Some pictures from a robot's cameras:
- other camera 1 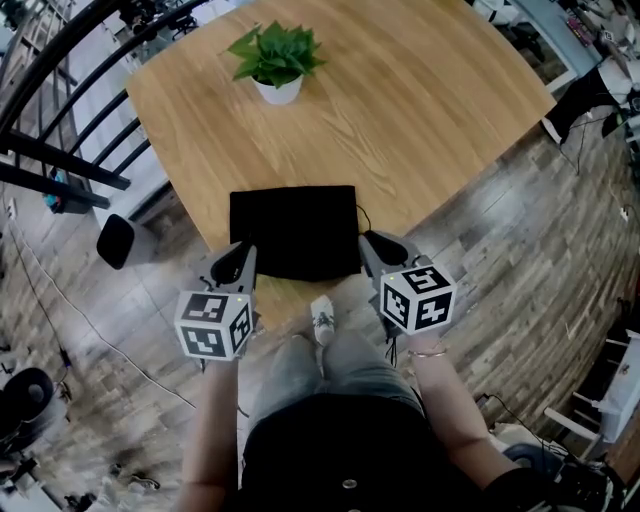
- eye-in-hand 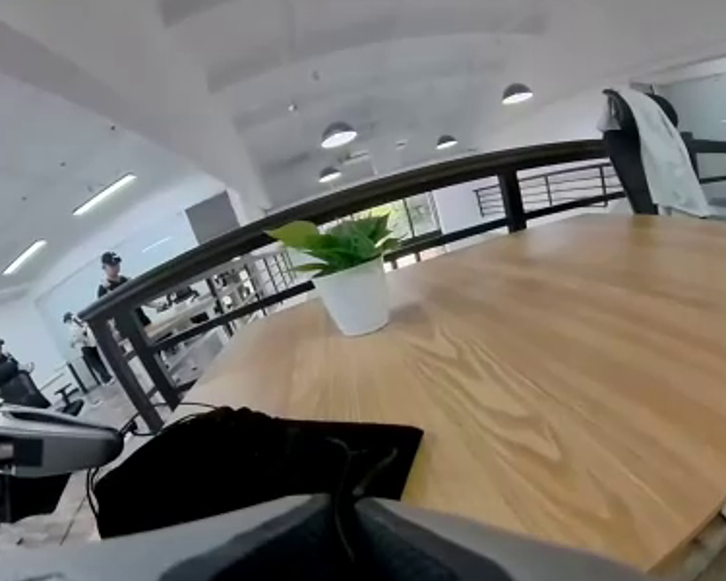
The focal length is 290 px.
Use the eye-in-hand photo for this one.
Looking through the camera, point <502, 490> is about 4.9 inches away.
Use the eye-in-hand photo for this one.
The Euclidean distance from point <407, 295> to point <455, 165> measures 24.3 inches.
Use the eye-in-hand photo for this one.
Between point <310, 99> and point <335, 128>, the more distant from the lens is point <310, 99>.
